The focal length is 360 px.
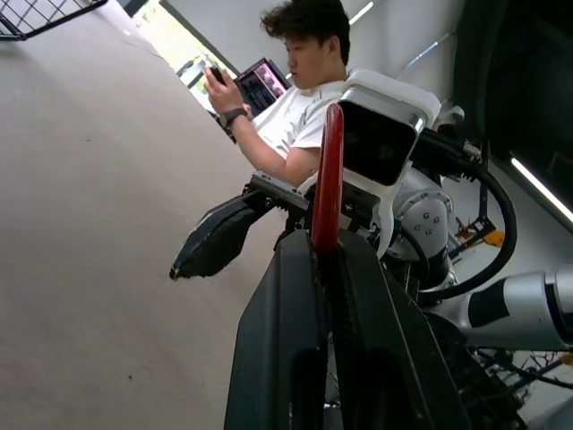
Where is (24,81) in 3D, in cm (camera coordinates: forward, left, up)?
(24.4, 18.3, 9.3)

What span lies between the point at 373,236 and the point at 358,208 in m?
0.02

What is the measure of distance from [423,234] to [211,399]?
186 millimetres

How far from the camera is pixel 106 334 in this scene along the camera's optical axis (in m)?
0.16

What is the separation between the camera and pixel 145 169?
0.980 ft

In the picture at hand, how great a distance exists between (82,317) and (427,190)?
0.23 metres

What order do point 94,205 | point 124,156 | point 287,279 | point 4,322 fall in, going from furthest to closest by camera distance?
point 124,156
point 94,205
point 4,322
point 287,279

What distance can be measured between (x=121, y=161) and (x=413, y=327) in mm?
268

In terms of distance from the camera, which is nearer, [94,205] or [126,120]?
[94,205]

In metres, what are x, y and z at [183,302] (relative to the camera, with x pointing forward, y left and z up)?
(0.222, 0.065, -0.055)

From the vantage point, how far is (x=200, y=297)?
24.0 centimetres

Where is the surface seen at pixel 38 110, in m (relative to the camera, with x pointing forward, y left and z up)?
(0.235, 0.167, 0.070)

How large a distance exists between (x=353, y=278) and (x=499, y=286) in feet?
1.02

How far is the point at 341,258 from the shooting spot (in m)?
0.07

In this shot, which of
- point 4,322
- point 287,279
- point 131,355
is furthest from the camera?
point 131,355

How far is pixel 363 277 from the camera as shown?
0.07 metres

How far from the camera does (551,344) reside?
28.3 centimetres

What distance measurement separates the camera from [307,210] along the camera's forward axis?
0.20m

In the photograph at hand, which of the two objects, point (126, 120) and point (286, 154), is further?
point (286, 154)

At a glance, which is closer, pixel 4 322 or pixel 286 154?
pixel 4 322

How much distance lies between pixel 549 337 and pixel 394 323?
30.1 cm

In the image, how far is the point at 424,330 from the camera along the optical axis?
0.211 feet

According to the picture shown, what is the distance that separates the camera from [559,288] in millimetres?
279
